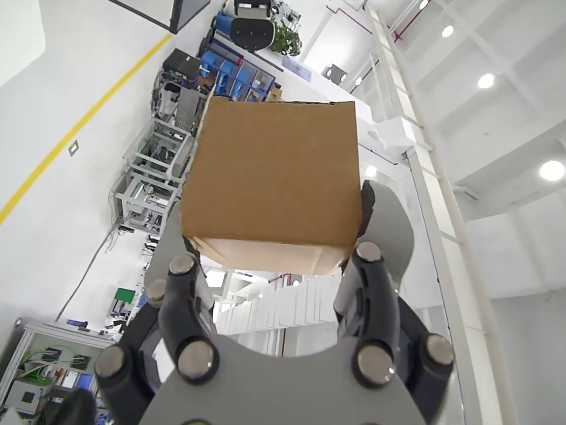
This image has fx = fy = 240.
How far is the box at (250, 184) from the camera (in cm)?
10.8
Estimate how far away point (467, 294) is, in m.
3.12
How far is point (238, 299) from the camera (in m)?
7.56
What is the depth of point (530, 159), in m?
3.36
